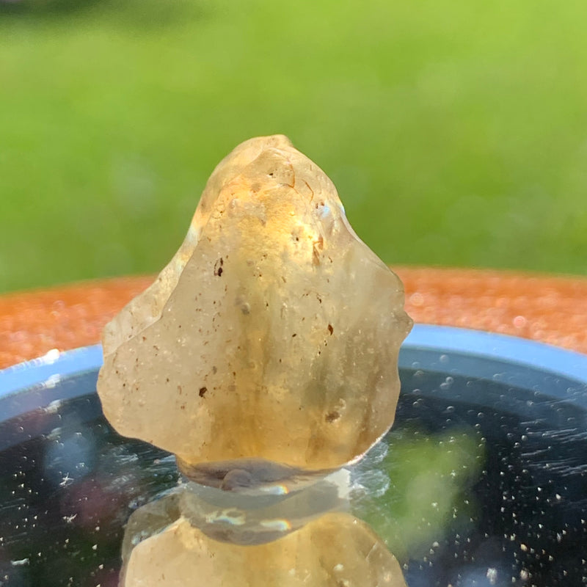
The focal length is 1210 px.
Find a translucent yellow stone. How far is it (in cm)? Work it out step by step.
Position in the image: (262, 326)
Opposite edges: (206, 461), (321, 170)
Size in the image = sqrt((321 - 206)^2 + (461 - 170)^2) = 313 px
True size ≈ 2.0 cm
Distance from the camera = focal length * true size / size in the image = 1210 * 2.0 / 313 = 7.7 cm
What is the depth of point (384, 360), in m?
0.079
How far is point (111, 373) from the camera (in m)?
0.076
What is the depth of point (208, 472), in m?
0.080
